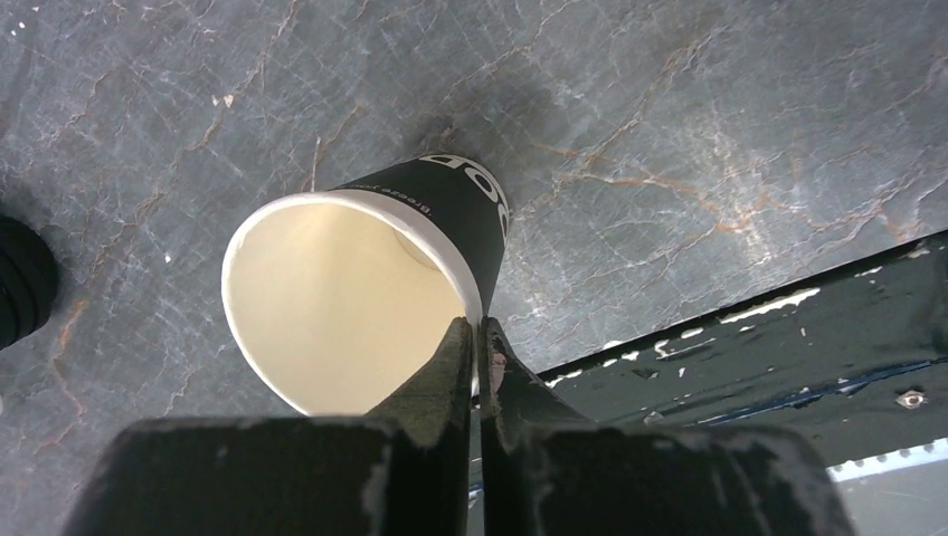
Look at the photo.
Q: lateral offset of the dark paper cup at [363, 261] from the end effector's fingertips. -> 4.6 cm left
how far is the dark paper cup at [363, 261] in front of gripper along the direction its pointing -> About 4.7 cm
